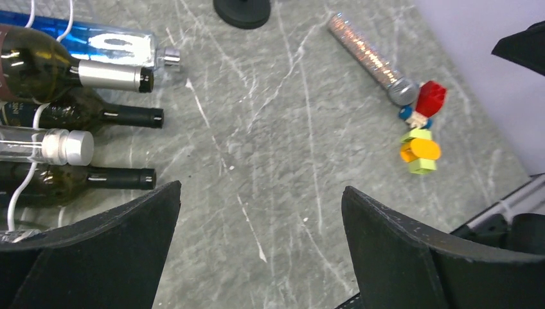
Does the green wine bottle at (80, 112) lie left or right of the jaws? left
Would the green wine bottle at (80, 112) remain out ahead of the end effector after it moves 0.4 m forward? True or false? False
